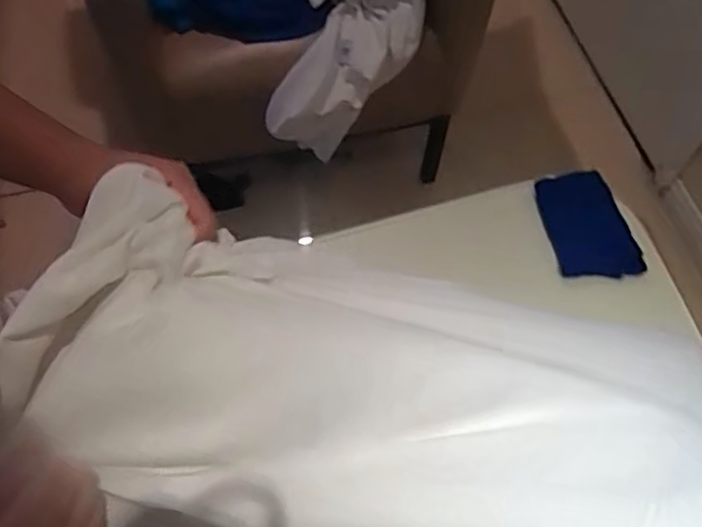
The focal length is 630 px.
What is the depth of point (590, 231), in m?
0.791
